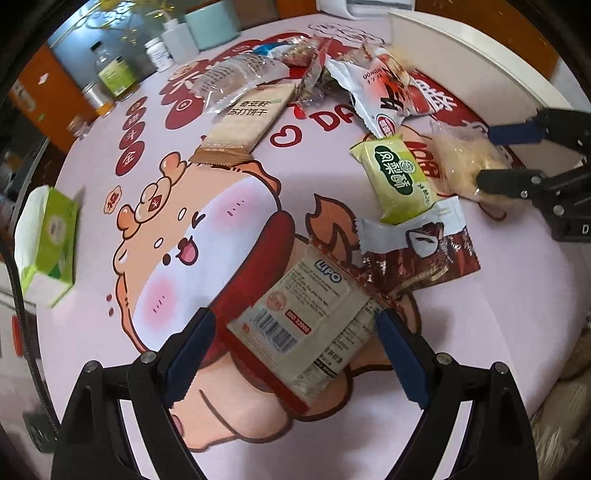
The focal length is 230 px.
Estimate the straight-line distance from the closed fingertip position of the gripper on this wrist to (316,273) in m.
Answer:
0.026

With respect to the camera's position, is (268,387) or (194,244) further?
(194,244)

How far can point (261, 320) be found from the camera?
122mm

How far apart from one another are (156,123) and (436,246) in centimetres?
35.8

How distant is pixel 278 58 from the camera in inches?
9.46

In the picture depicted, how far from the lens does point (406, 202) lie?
0.426ft

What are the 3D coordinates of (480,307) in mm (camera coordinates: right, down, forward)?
(128, 39, 114)

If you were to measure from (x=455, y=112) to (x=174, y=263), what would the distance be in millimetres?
330

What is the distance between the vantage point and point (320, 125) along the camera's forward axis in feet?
0.612

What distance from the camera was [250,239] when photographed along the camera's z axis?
0.511ft

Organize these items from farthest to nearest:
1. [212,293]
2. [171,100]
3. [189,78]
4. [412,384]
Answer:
[189,78] → [171,100] → [212,293] → [412,384]

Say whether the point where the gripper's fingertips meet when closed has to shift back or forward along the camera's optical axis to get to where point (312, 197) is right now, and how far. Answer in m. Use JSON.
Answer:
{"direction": "forward", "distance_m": 0.029}

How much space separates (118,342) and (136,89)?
0.573 m

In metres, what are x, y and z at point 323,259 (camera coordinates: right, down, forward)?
(0.017, 0.005, 0.130)

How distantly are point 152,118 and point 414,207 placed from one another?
368mm

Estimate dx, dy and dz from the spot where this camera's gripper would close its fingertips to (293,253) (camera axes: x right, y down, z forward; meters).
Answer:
(0.000, -0.033, 0.017)

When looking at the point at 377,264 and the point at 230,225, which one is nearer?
the point at 377,264

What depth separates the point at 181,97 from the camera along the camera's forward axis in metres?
0.262

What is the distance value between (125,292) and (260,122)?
7.69 inches

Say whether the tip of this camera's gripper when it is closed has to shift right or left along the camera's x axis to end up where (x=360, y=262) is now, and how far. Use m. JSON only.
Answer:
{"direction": "right", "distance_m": 0.042}

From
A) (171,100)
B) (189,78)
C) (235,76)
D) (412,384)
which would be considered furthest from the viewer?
(189,78)

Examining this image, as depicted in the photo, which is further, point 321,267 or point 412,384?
point 321,267

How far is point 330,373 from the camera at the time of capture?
4.32 inches

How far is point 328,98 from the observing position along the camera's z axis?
202 mm

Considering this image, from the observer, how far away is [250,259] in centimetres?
15.1

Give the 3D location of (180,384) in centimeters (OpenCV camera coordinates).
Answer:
(-4.3, 5.1, 6.8)

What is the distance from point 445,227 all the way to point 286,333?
11.8 centimetres
